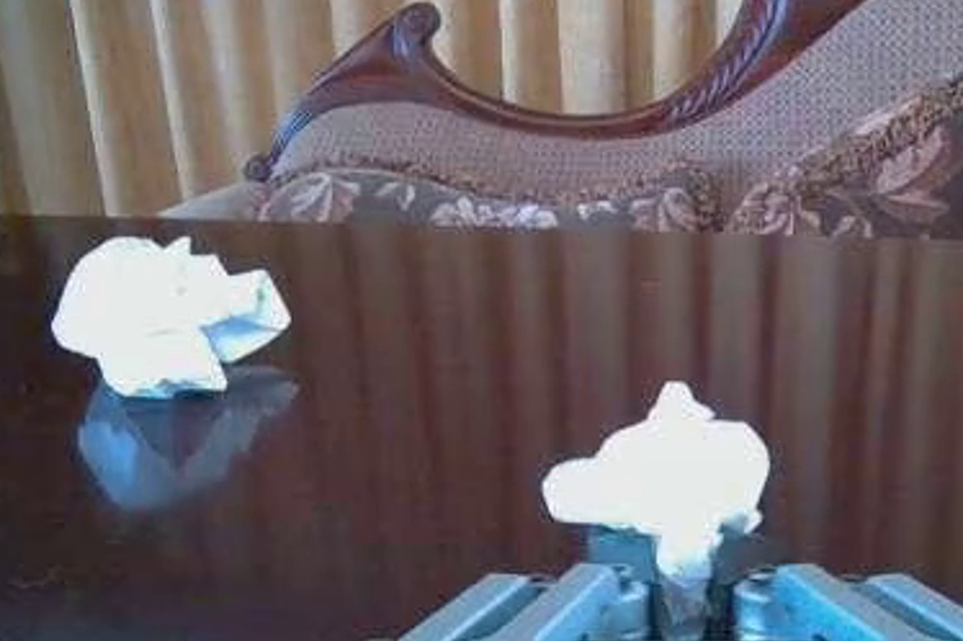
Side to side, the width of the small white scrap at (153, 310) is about 2.1 inches.
